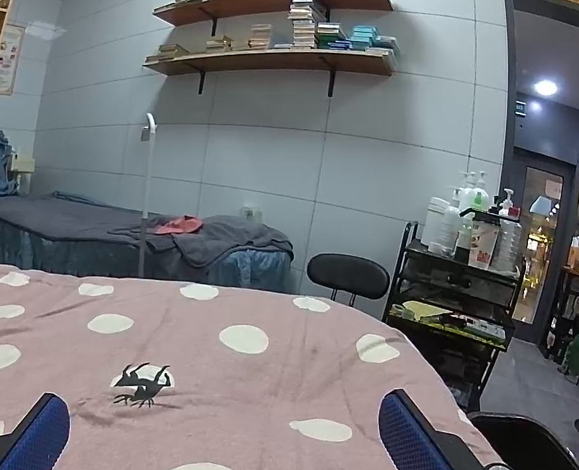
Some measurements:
### how far away is point (327, 452) from point (258, 31)
A) 1.63 meters
B) 0.78 meters
C) 0.37 meters
D) 0.18 meters
A

### In terms of distance to the camera, which is greater: point (258, 31) or point (538, 119)?
A) point (538, 119)
B) point (258, 31)
A

### Estimate the distance that separates point (31, 192) and point (183, 337).
A) 2.82 meters
B) 1.34 meters
A

### How far is point (31, 192) from where the picture was taken?
A) 2.55 meters
B) 5.18 meters
A

### What is the distance between point (71, 77) and point (83, 378), measured point to point?
A) 1.46 meters
B) 5.12 meters
C) 2.73 meters
D) 9.58 meters
C

### I need to know if point (327, 452) is closer than 0.65 meters to the camera.
A) No
B) Yes
B

